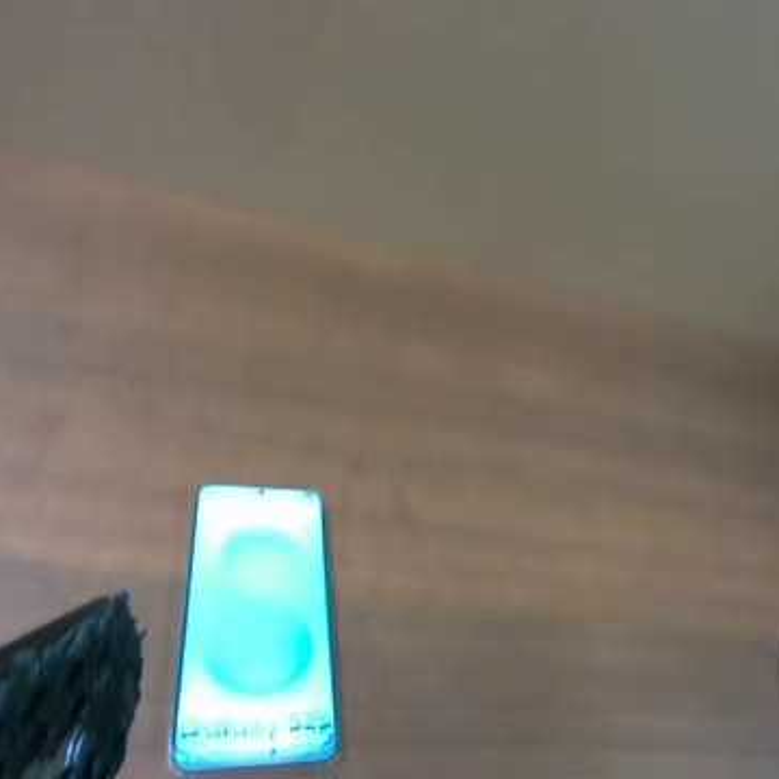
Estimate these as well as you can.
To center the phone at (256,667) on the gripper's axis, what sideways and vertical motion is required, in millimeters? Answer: 103 to the left, 182 down
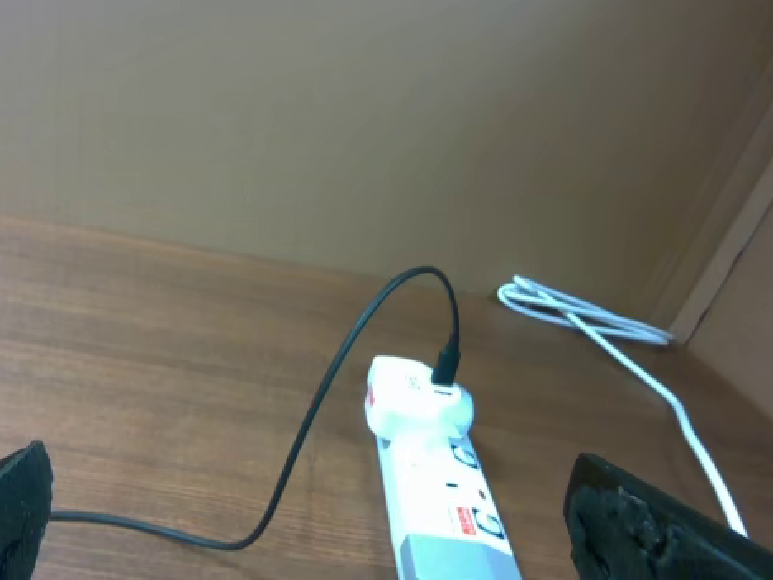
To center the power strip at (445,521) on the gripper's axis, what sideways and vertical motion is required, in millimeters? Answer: 74 to the right, 172 down
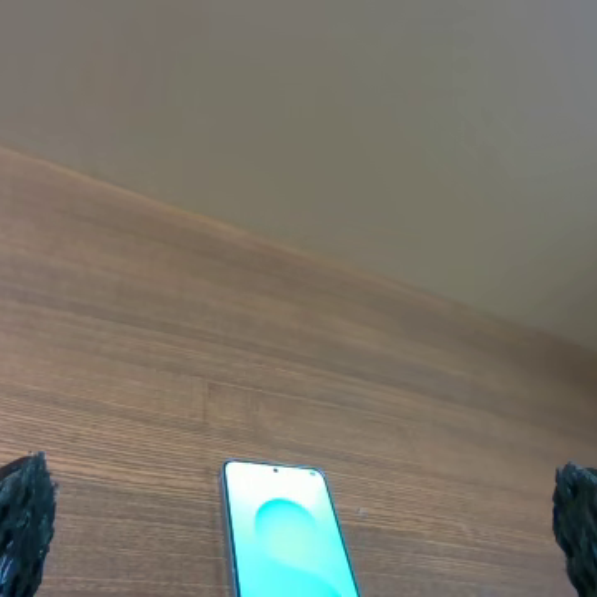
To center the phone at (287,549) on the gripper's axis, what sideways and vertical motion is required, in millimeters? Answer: 15 to the left, 179 down
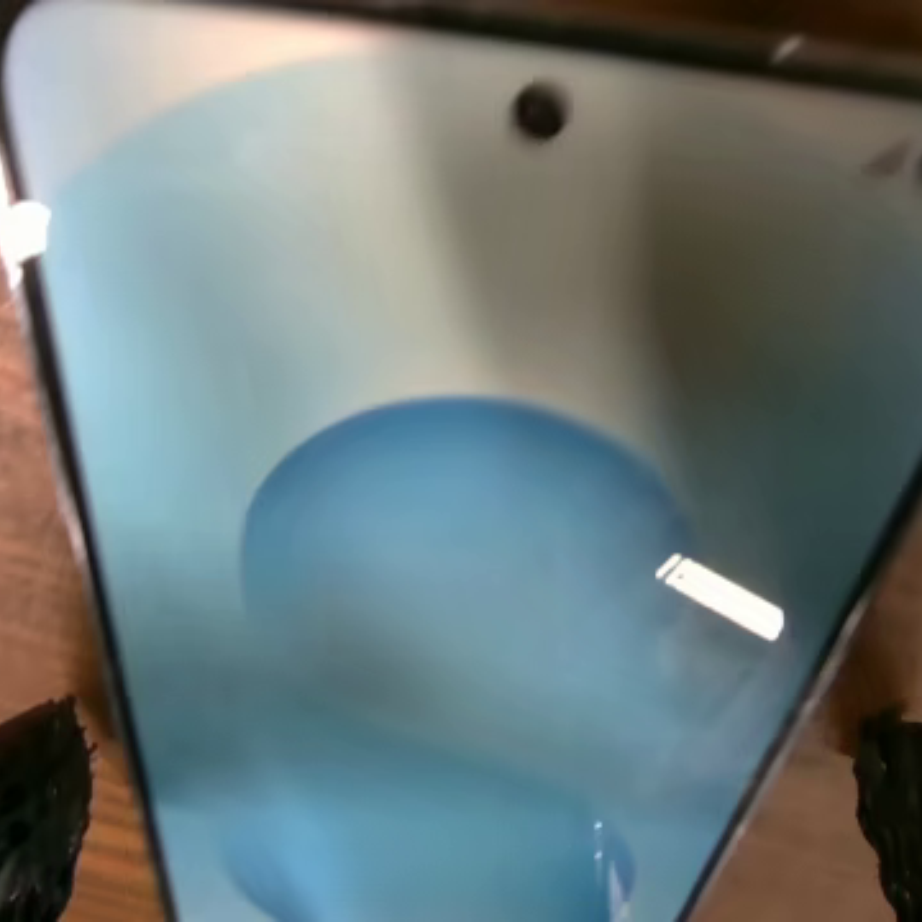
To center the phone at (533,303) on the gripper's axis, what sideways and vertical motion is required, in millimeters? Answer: 4 to the right, 54 up
